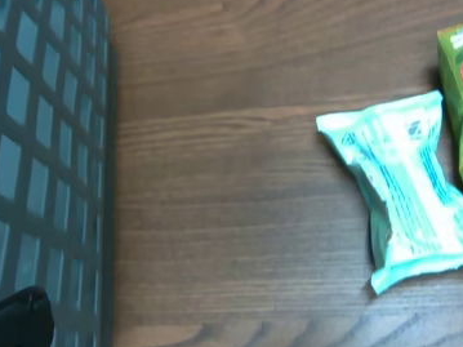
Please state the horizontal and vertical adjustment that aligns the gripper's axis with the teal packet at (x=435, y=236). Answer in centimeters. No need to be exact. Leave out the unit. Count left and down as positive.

[-10, 7]

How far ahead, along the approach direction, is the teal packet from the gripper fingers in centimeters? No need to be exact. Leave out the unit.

13

